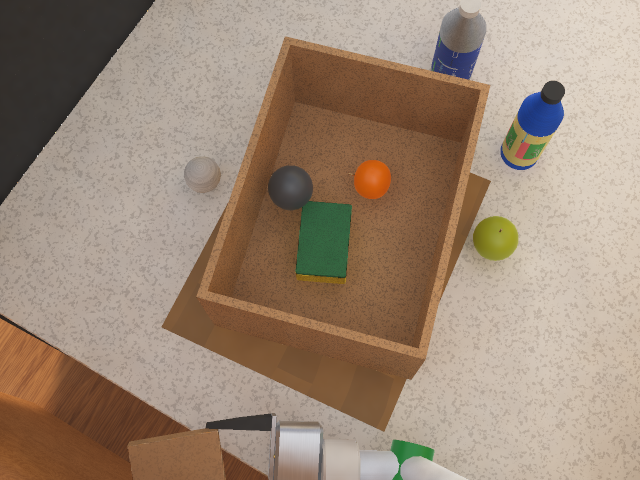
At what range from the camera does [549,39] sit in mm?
1298

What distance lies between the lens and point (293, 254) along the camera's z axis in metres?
1.175

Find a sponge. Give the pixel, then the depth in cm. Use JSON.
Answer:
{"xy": [323, 242], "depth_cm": 113.8}

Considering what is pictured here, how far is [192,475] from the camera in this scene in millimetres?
963

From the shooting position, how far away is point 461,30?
113.3 centimetres

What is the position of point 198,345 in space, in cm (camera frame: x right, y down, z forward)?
(-17.9, 15.6, 113.7)

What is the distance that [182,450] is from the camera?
0.961m

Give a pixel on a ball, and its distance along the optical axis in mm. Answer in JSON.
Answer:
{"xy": [202, 174], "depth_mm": 1166}

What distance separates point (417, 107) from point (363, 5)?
0.266 metres

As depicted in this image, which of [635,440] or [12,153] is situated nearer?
[635,440]

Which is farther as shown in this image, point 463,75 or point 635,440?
point 463,75

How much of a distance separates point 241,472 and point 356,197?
0.783 m

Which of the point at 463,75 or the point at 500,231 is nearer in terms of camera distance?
the point at 500,231

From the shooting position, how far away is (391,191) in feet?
3.958

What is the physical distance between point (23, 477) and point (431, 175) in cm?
71.9

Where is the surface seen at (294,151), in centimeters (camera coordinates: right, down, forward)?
(-4.1, -14.1, 123.0)

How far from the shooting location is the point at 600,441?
1088 millimetres

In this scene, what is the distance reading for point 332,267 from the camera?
1.126 metres

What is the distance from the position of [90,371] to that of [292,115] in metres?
0.859
